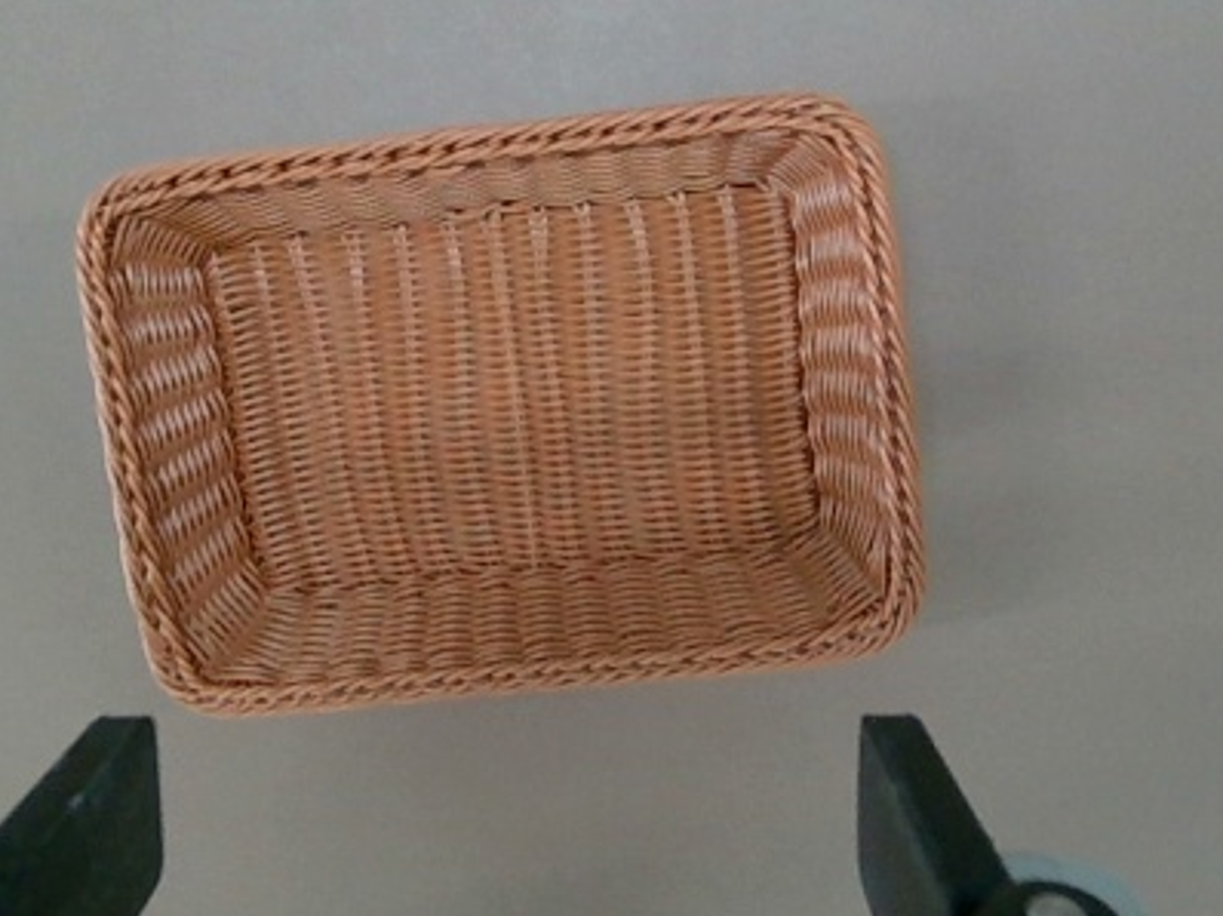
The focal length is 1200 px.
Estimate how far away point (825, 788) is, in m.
0.578
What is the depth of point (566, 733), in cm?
58.0
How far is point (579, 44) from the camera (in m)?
0.546
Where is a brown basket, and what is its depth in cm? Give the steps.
Pixel: (477, 410)
Edges: (108, 451), (905, 367)
Size in the image = sqrt((905 - 108)**2 + (451 - 367)**2) = 801 px
Actual size ~ 34.2 cm
Distance from the camera = focal length * actual size / size in the image = 1200 * 34.2 / 801 = 51.2 cm
